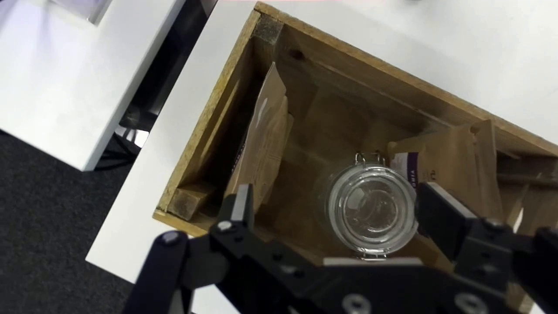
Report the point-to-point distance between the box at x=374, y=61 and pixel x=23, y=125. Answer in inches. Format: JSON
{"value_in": 17.1}
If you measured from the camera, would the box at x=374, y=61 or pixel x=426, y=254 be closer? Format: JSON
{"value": "box at x=374, y=61"}
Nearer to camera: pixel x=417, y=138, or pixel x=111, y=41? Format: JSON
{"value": "pixel x=417, y=138"}
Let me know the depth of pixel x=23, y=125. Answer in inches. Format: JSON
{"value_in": 15.2}
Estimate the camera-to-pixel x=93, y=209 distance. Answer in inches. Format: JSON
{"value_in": 45.1}
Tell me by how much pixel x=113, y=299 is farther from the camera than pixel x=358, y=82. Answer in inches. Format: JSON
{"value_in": 32.1}
